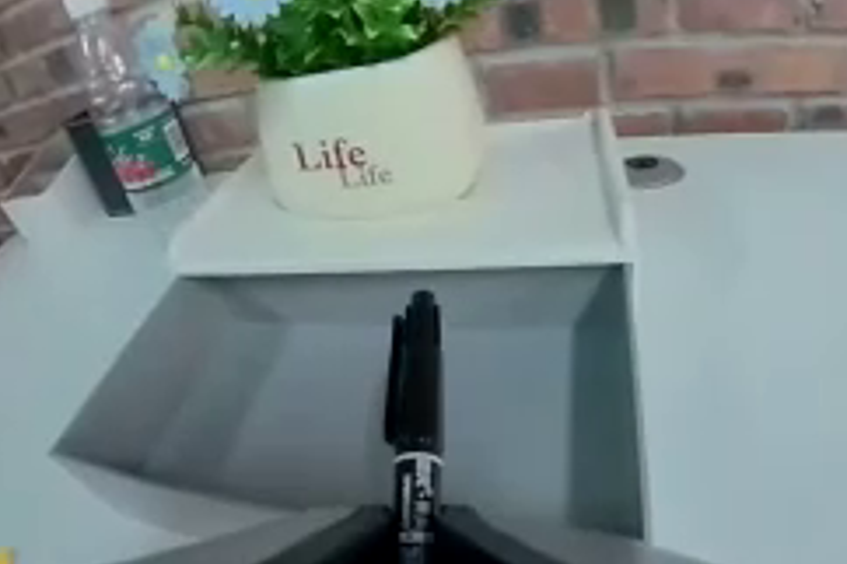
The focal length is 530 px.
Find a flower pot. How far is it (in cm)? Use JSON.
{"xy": [386, 138], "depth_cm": 24.7}
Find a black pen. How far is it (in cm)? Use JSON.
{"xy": [414, 355], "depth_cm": 14.3}
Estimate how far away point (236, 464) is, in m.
0.242
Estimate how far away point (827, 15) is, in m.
0.377
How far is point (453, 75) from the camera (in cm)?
25.5
